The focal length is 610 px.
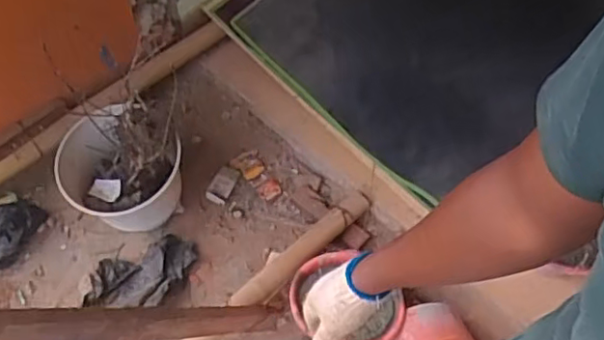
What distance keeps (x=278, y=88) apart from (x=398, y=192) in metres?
0.448

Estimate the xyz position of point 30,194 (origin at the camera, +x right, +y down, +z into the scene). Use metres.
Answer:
(-0.718, 0.065, 1.623)

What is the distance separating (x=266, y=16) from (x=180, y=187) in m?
0.551

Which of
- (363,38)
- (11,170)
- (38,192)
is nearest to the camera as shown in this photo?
(11,170)

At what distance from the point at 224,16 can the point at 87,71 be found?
572 millimetres

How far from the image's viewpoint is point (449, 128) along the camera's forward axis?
1664 millimetres

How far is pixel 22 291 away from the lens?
1.510 metres

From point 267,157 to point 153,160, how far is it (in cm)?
39.3

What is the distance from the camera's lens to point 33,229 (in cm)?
150.4

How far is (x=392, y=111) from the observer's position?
170.2 centimetres

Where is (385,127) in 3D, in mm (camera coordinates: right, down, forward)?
(227, -117, 1671)

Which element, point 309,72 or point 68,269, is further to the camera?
point 309,72

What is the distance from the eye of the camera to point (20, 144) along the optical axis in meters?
1.435

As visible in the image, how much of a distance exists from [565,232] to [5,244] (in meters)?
1.371

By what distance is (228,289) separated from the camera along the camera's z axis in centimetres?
155.5

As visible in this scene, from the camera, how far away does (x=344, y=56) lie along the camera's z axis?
5.720 ft

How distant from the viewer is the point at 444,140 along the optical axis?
1.643 m

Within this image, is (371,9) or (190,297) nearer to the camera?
(190,297)

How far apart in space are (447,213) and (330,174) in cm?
106.7

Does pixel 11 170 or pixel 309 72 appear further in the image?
pixel 309 72

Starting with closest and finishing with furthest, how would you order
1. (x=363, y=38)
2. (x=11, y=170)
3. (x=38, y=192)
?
1. (x=11, y=170)
2. (x=38, y=192)
3. (x=363, y=38)

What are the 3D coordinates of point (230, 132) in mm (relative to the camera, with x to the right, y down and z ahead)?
(-203, -105, 1734)

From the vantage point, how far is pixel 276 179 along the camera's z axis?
66.30 inches
